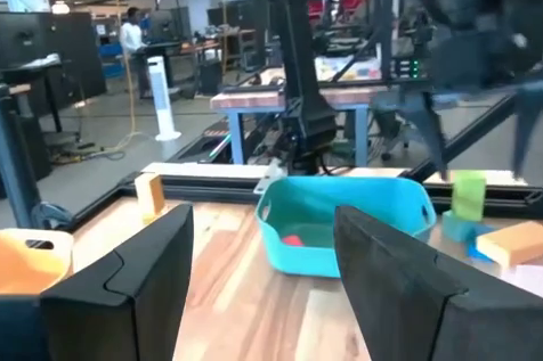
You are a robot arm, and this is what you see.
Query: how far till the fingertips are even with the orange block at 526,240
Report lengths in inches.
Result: 6.7 inches
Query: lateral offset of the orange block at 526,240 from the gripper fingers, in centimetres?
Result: right: 23.6 centimetres
